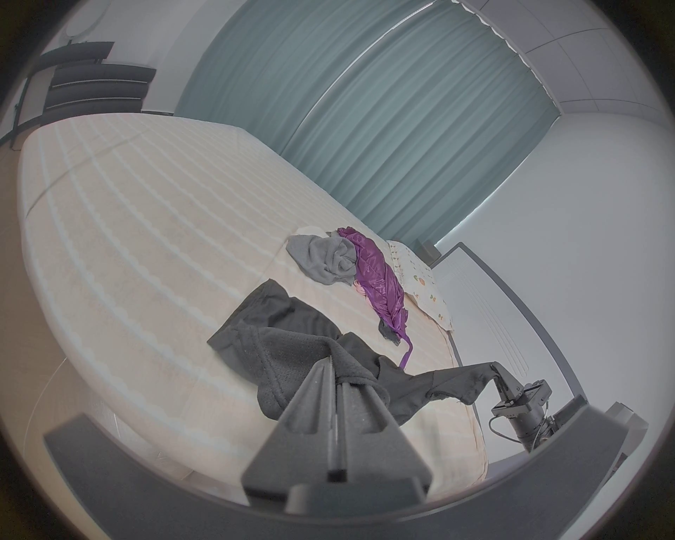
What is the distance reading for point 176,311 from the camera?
21.5 centimetres

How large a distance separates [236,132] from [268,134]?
52.2 centimetres

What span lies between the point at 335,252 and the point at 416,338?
0.476 m

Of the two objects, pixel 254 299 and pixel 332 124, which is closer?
pixel 254 299

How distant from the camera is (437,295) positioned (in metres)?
0.940

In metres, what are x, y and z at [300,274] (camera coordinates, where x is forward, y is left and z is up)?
(0.469, 0.094, -0.012)

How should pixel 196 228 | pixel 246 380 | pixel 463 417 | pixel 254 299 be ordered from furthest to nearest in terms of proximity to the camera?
pixel 463 417 → pixel 196 228 → pixel 254 299 → pixel 246 380

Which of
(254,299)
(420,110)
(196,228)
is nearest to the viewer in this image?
(254,299)

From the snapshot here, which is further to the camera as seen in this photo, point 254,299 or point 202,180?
point 202,180

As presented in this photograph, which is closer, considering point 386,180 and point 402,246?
point 402,246

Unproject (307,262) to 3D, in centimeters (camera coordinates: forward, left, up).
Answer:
(47.6, 7.9, 2.0)

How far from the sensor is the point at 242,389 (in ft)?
0.701

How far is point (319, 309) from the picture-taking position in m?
0.428

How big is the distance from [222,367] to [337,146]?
5.541ft

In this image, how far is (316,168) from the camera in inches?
59.23

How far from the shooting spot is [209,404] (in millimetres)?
171

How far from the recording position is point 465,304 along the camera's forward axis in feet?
3.134

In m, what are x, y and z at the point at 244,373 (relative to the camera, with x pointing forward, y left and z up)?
(0.215, 0.128, -0.144)

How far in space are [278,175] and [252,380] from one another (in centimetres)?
93.7

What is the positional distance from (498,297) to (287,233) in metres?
1.097

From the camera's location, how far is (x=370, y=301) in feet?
2.002

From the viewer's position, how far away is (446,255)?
1.393 metres

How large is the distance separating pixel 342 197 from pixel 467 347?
149.5cm
